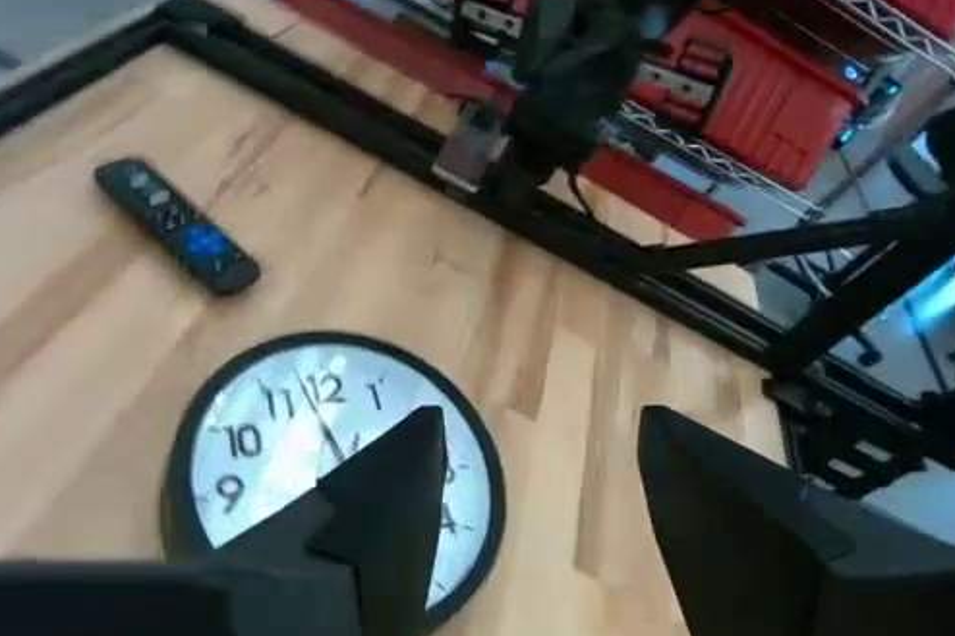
If you slide a sheet of paper up over the printed photo from its bottom edge, which of the clock or the black remote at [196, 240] gets hidden first?
The clock
Suppose a half-photo thumbnail must exclude the black remote. Which half, right or left, should it show?
Right
